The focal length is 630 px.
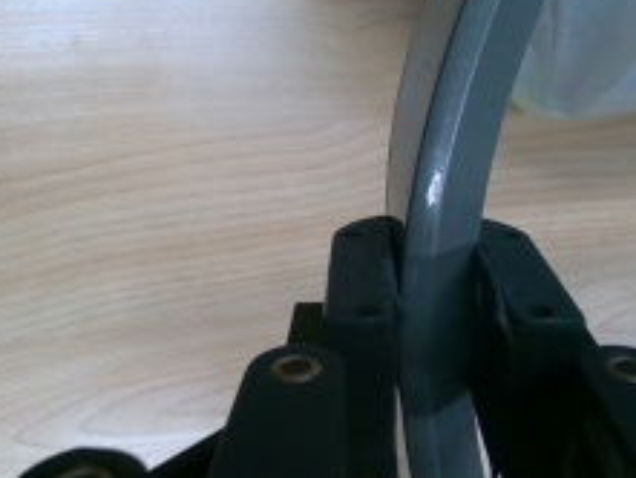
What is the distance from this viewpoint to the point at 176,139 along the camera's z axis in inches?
12.30

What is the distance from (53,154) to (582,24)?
0.794 feet

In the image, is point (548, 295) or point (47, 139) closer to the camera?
point (548, 295)

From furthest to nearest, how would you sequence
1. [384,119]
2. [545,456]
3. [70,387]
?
1. [384,119]
2. [70,387]
3. [545,456]

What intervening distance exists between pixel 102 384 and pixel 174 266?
0.213 feet

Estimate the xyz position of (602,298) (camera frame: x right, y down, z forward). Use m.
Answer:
(0.162, 0.034, 0.343)

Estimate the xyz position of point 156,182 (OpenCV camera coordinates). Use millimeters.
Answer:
(-78, -27, 311)

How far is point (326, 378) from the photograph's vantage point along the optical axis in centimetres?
7.1

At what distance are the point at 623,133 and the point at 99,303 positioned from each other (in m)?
0.297

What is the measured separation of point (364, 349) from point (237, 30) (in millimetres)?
272

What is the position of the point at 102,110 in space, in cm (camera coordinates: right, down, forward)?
(-10.3, -6.2, 30.8)

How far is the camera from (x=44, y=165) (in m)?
0.303

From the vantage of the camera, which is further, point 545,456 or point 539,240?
point 539,240

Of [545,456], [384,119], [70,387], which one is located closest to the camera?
[545,456]

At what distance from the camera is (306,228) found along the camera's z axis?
1.051 feet

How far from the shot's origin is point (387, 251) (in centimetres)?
9.3

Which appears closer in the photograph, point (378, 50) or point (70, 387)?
point (70, 387)

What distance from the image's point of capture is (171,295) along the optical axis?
31.0 cm

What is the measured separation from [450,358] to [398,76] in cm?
25.9

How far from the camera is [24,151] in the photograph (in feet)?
0.992

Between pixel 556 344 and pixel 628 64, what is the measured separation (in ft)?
0.660

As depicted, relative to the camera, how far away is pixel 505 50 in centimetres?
8.4

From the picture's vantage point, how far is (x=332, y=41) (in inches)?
12.78
